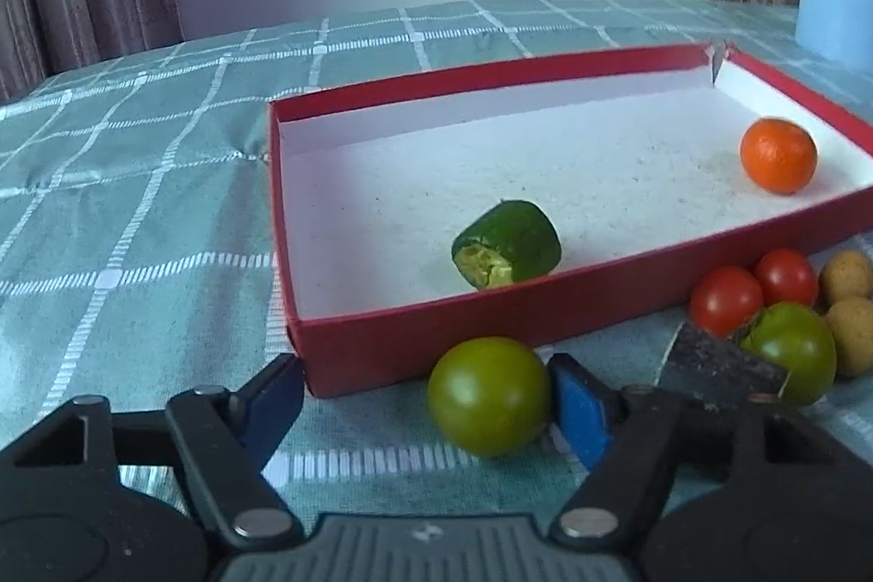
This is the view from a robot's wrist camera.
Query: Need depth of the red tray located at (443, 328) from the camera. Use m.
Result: I'd estimate 0.16 metres.
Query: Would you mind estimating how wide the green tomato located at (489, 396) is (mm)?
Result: 32 millimetres or so.
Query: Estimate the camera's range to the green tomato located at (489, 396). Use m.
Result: Roughly 0.13 metres from the viewpoint.
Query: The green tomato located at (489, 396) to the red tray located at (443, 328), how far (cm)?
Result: 3 centimetres or so.
